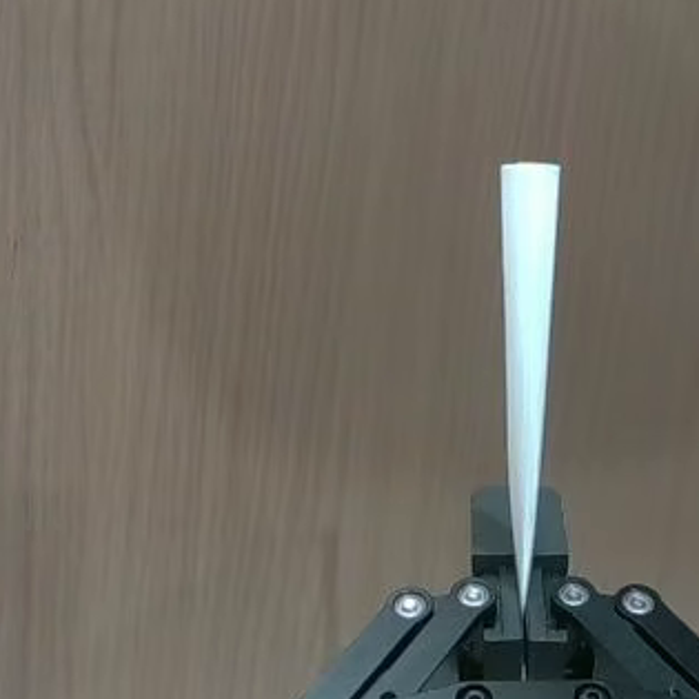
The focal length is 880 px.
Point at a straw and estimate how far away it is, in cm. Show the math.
Pixel: (529, 362)
Edges: (530, 163), (530, 573)
Span in the image = 573 - 163 = 410 px
Real span ≈ 7.4 cm
Depth = focal length · real span / span in the image = 880 · 7.4 / 410 = 15.9 cm
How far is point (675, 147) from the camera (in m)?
0.481
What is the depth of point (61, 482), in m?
0.267
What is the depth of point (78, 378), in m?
0.266
